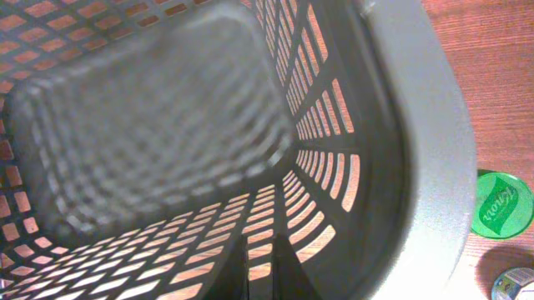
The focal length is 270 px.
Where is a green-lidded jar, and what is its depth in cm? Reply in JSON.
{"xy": [503, 216], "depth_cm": 25.8}
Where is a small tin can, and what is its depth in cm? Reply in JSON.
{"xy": [514, 282], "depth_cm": 31.4}
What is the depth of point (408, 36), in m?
0.078
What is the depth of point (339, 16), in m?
0.097
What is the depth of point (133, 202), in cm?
35.2
